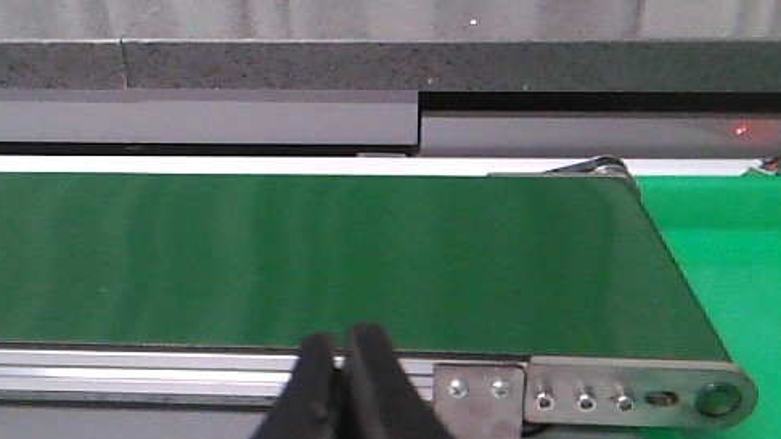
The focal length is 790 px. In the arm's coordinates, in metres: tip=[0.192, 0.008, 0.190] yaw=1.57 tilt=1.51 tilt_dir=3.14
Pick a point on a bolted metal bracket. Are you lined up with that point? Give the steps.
Bolted metal bracket: pixel (478, 397)
Where the gripper would land if it went straight down: below the picture
Gap right in the picture ≈ 0.048 m
Gap up in the picture ≈ 0.143 m
Picture right, in the arm's axes = (cos(yaw), sin(yaw)) = (cos(1.57), sin(1.57)) = (0.001, 1.000)
Picture up, in the arm's axes = (-sin(yaw), cos(yaw)) = (-1.000, 0.001)
Move = gap right * picture right + gap up * picture up = 0.048 * (0.001, 1.000) + 0.143 * (-1.000, 0.001) = (-0.143, 0.048) m
Goal = tip + move = (0.192, 0.008) + (-0.143, 0.048) = (0.049, 0.056) m
Distance to move = sqrt((-0.143)^2 + 0.048^2) = 0.151 m
Lined up (within 0.02 m)? 0.151 >= 0.02, so no
